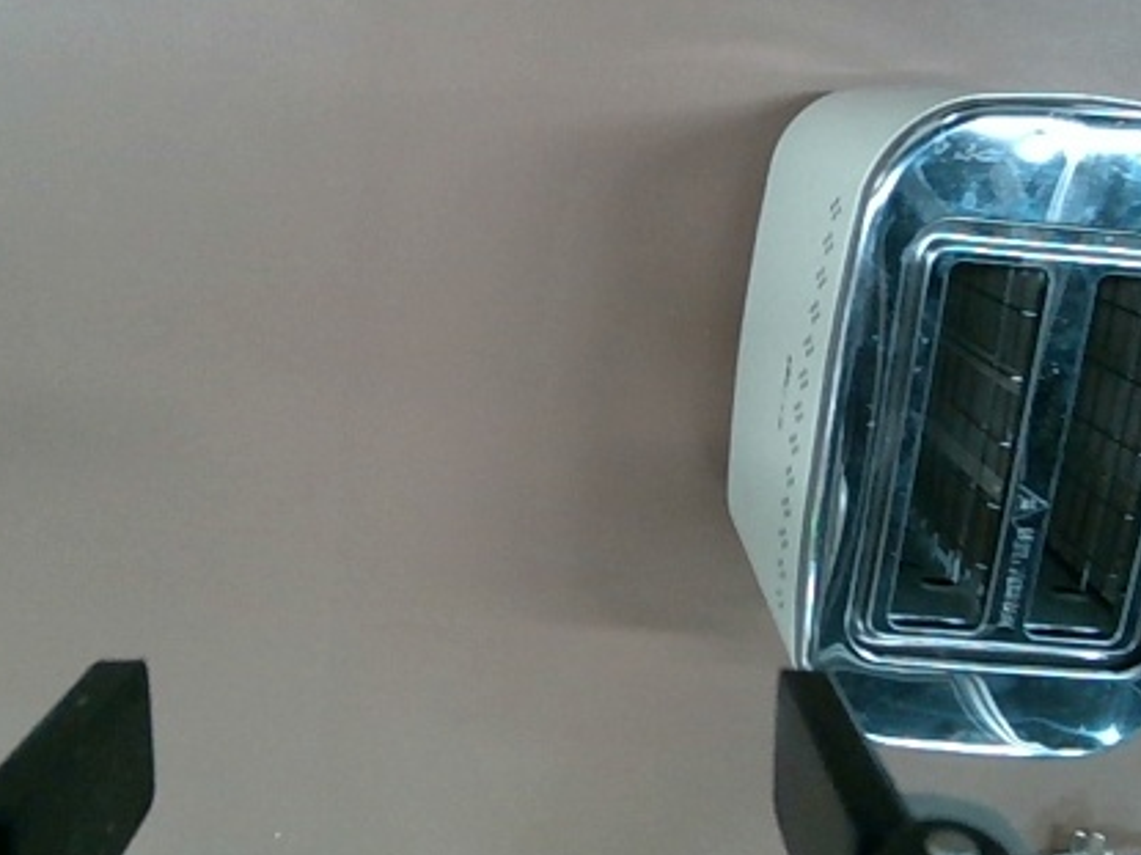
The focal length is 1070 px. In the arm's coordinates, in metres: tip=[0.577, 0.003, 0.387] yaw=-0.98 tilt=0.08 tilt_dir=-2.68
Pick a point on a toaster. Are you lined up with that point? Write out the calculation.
Toaster: at (1010, 306)
Where the gripper would land: (522, 276)
Offset right in the image ≈ 0.182 m
Offset up in the image ≈ 0.013 m (as if seen from straight overhead; perspective puts the point's pixel below the landing spot)
Image right, in the arm's axes = (cos(yaw), sin(yaw)) = (cos(-0.98), sin(-0.98)) = (0.557, -0.830)
Image up, in the arm's axes = (-sin(yaw), cos(yaw)) = (0.830, 0.557)
Move = offset right * image right + offset up * image up = 0.182 * (0.557, -0.830) + 0.013 * (0.830, 0.557) = (0.112, -0.144) m
New position = tip + move = (0.577, 0.003) + (0.112, -0.144) = (0.689, -0.141) m
Distance to move = sqrt(0.112^2 + (-0.144)^2) = 0.182 m
Lined up (within 0.02 m)? 0.182 >= 0.02, so no
